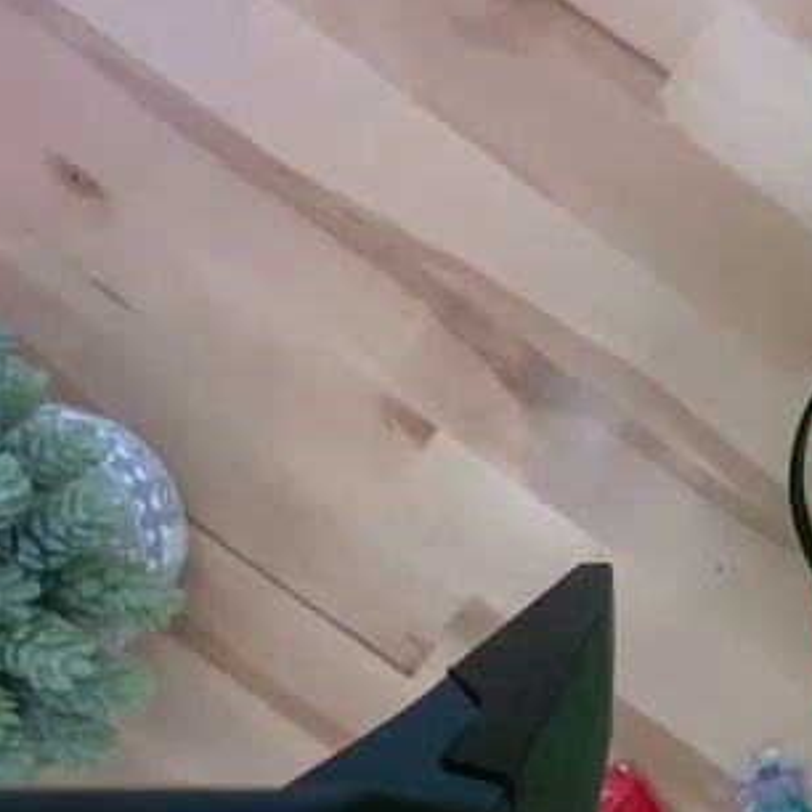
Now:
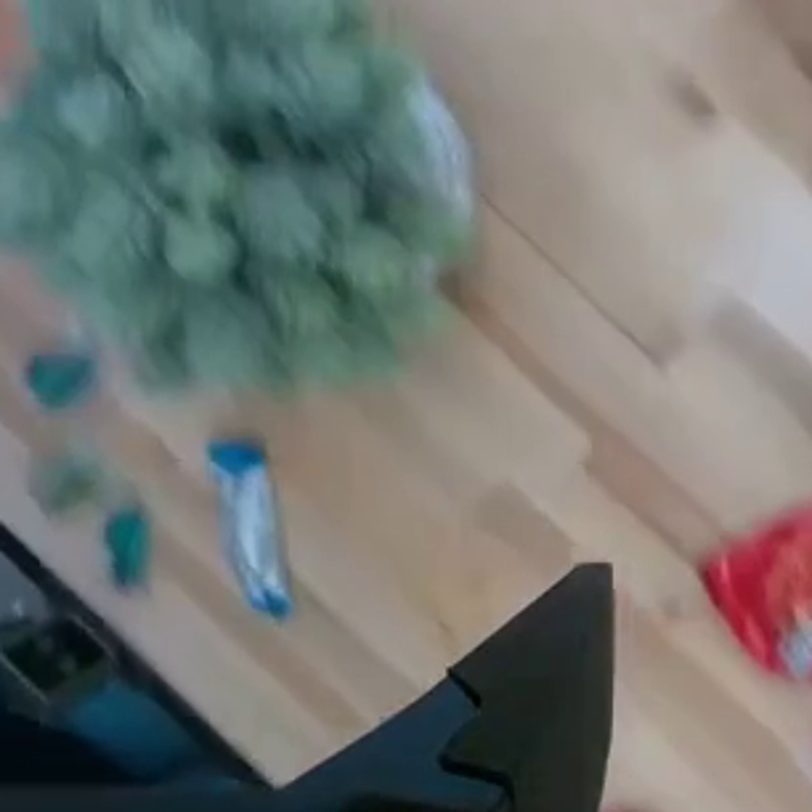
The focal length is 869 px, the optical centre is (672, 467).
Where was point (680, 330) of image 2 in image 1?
[423, 637]
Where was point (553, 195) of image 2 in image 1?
[273, 519]
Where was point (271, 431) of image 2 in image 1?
out of view
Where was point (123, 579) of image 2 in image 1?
out of view
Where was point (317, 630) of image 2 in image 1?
out of view
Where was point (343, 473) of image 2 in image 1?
out of view
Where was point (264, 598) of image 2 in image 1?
out of view
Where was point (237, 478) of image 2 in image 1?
out of view
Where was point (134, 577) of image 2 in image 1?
out of view
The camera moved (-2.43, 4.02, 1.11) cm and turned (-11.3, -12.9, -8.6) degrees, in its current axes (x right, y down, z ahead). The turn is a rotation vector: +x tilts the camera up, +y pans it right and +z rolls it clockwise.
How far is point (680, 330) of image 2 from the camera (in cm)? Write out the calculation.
In image 1: (423, 637)
Lens distortion: small
With the camera's turn undone = (423, 637) rotated by (11.3, 12.9, 8.6) degrees = (618, 438)
Shift in y = 438 − 330 = 108 px
Pixels from centre = 438 − 467 = -29 px
Depth = (focal length × move down − pixels from centre × move ahead) ÷ shift = (869 × 4.02 − (-29) × 1.11) ÷ 108 = (3493.38 − (-32.19)) ÷ 108 = 3525.57 ÷ 108 = 32.6 cm
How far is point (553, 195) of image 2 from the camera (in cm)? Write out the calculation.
In image 1: (273, 519)
Lens distortion: small
With the camera's turn undone = (273, 519) rotated by (11.3, 12.9, 8.6) degrees = (497, 306)
Shift in y = 306 − 195 = 111 px
Pixels from centre = 306 − 467 = -161 px
Depth = (focal length × move down − pixels from centre × move ahead) ÷ shift = (869 × 4.02 − (-161) × 1.11) ÷ 111 = (3493.38 − (-178.71)) ÷ 111 = 3672.09 ÷ 111 = 33.1 cm
